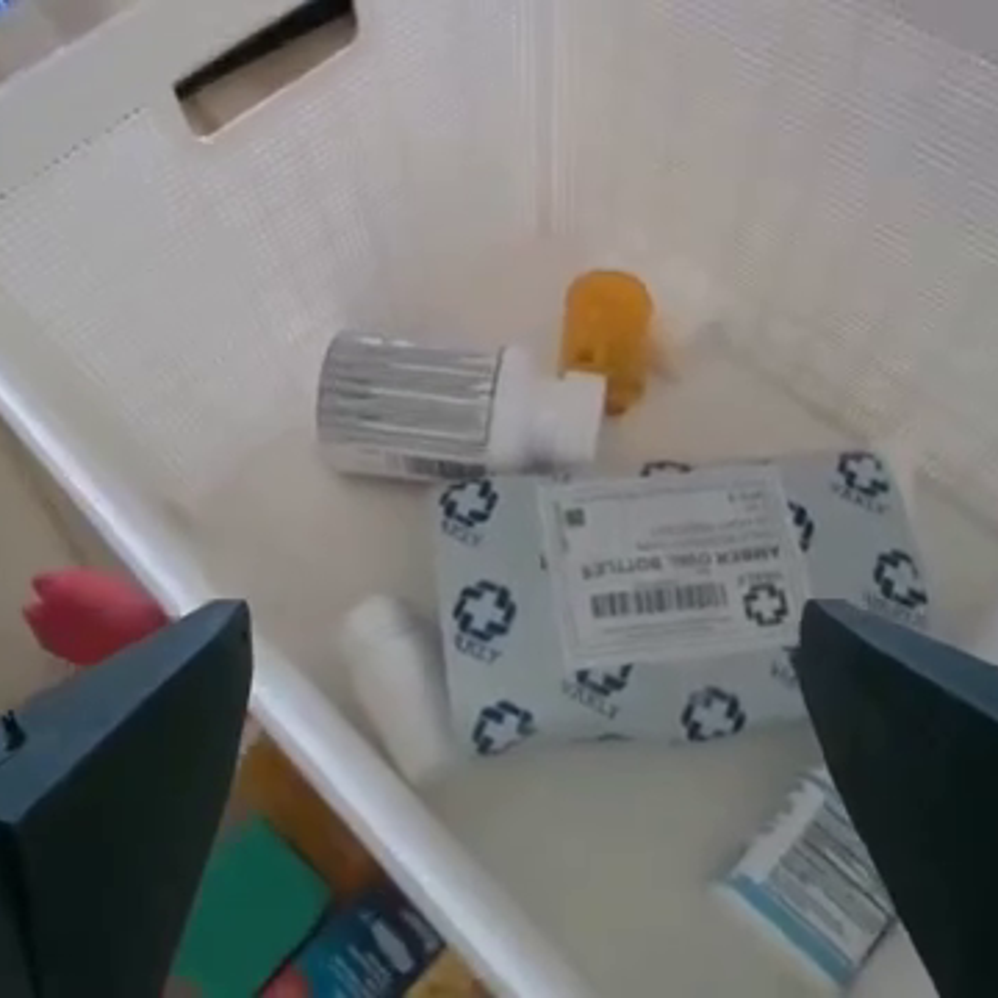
<question>Measured from the camera, what are the coordinates of the white pill bottle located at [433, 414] along x forward, y right, z down? Please use m.</question>
<answer>(0.363, -0.012, -0.033)</answer>
<question>quick one: x, y, z of the orange vial from the camera in m? axes x forward, y right, z down.</question>
<answer>(0.393, 0.063, -0.072)</answer>
